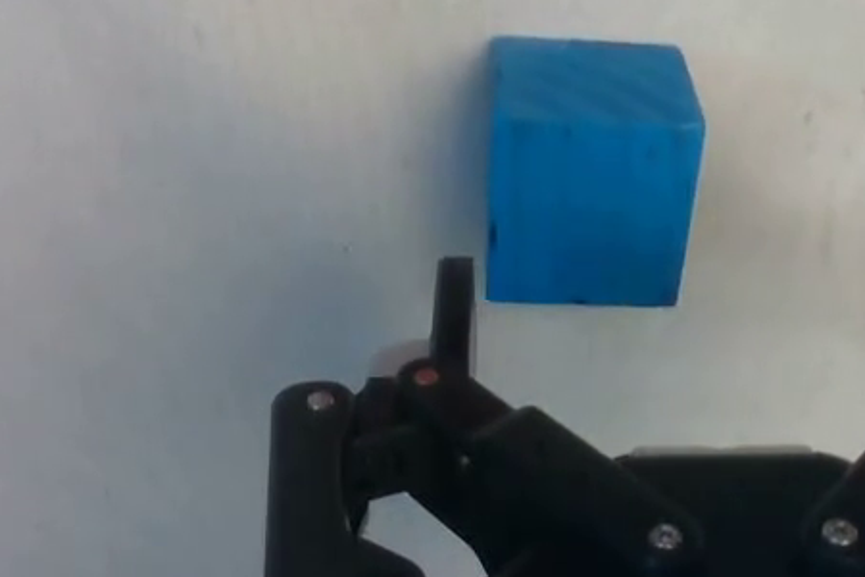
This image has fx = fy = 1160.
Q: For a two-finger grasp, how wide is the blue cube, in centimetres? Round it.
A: roughly 5 centimetres
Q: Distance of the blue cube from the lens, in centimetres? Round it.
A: roughly 27 centimetres
